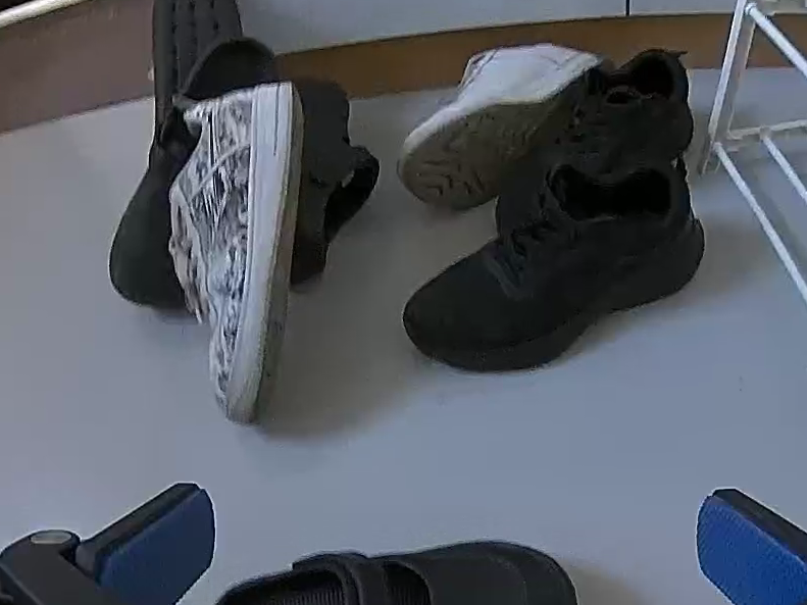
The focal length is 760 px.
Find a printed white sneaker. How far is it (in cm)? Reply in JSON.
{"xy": [235, 196], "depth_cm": 61.1}
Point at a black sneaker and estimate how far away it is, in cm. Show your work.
Location: (620, 243)
Endpoints: (413, 341), (688, 190)
Size in the image = sqrt((688 - 413)^2 + (341 - 190)^2) = 314 px
Physical size ≈ 27.7 cm
Depth = focal length * physical size / size in the image = 760 * 27.7 / 314 = 67.0 cm
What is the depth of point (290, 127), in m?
0.62
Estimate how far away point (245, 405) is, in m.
0.60
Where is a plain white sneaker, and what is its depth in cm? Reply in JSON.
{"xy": [456, 159], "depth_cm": 74.4}
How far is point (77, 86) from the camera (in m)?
1.09
